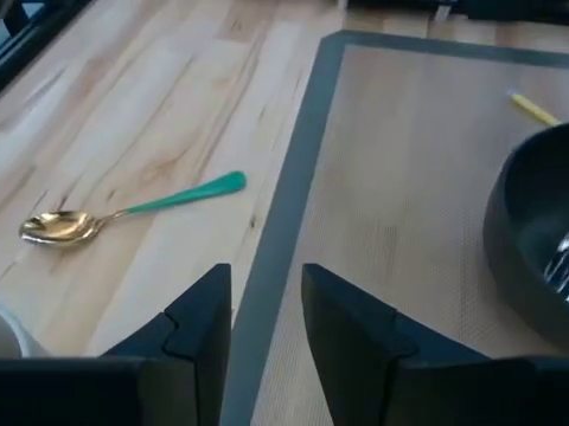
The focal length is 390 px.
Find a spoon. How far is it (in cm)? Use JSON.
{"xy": [128, 213], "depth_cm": 30.0}
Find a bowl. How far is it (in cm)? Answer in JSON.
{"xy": [539, 219], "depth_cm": 26.1}
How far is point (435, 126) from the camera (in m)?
0.327
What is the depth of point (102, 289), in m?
0.267
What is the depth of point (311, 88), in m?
0.365
